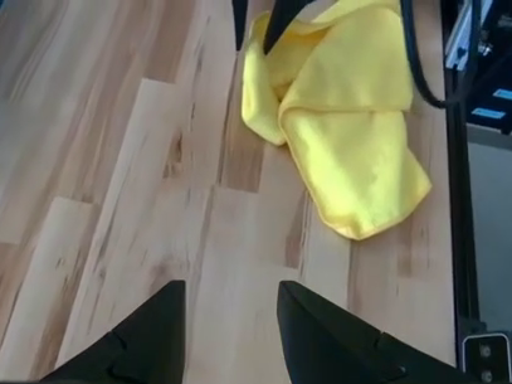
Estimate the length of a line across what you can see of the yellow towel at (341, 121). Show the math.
True span: about 14.7 cm
Edge pixels: (261, 135), (406, 110)
Span in the image = sqrt((406 - 261)^2 + (135 - 110)^2) = 147 px
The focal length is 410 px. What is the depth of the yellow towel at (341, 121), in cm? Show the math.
Depth = focal length * true span / span in the image = 410 * 14.7 / 147 = 41.0 cm
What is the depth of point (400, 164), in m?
0.36
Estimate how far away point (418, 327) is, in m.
0.34
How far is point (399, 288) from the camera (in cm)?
34.8
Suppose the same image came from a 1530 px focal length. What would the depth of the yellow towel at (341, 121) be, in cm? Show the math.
Depth = focal length * true span / span in the image = 1530 * 14.7 / 147 = 153.0 cm
